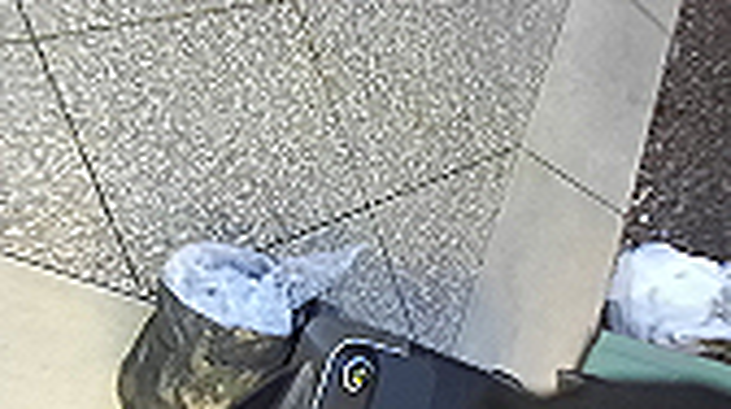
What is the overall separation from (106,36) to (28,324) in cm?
61.1

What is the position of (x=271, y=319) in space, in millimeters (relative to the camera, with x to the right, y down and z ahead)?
(-151, 186, 637)

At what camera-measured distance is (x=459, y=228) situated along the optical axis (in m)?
1.13

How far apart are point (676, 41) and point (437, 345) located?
167.3 cm

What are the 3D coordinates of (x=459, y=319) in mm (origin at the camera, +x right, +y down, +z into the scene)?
(262, 323, 1105)

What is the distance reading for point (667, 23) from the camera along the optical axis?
1.60m

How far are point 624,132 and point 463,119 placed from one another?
69.0cm

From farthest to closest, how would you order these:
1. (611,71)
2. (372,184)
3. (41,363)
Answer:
1. (611,71)
2. (372,184)
3. (41,363)

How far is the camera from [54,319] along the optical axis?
2.592ft

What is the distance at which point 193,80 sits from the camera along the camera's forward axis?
90.6 centimetres

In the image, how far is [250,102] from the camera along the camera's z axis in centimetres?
94.9

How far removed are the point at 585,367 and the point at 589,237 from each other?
413 millimetres

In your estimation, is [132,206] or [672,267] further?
[672,267]

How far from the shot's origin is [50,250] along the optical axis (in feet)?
2.58

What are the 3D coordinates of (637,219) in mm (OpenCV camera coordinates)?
(1009, 56, 1462)

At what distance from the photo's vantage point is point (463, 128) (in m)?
1.17

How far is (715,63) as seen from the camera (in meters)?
1.77

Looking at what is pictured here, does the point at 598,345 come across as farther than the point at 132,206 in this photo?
Yes

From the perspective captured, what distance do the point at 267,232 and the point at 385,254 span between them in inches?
12.29

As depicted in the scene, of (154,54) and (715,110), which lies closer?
(154,54)

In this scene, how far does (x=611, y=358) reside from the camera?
1166 mm

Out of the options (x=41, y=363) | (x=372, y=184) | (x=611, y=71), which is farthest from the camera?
(x=611, y=71)

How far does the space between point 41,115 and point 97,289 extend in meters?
0.38
